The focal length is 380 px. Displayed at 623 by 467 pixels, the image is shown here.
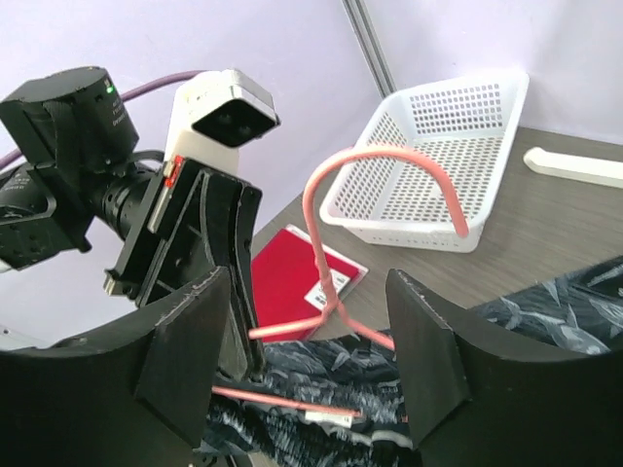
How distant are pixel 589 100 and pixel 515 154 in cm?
12.5

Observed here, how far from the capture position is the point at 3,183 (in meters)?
0.30

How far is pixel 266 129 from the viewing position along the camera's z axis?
252 millimetres

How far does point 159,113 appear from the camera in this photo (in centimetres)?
69.1

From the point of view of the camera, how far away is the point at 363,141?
0.70 meters

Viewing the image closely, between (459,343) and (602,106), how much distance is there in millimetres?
652

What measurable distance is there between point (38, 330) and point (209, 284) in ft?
2.63

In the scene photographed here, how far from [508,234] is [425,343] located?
523 millimetres

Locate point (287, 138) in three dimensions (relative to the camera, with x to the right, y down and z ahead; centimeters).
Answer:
(-5.6, -21.0, 84.6)

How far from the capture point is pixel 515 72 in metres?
0.62

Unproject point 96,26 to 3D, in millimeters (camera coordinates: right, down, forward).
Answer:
(-342, -326, 596)

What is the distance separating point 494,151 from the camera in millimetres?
667

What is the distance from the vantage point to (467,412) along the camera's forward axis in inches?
2.80

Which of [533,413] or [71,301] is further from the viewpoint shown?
[71,301]

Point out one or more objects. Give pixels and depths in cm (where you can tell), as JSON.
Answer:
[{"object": "shorts", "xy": [545, 311], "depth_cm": 37.9}, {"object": "hook", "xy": [389, 157]}]

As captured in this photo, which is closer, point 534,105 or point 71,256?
point 534,105

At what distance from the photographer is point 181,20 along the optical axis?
0.65 metres

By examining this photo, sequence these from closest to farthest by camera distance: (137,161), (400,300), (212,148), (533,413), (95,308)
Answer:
1. (533,413)
2. (400,300)
3. (212,148)
4. (137,161)
5. (95,308)
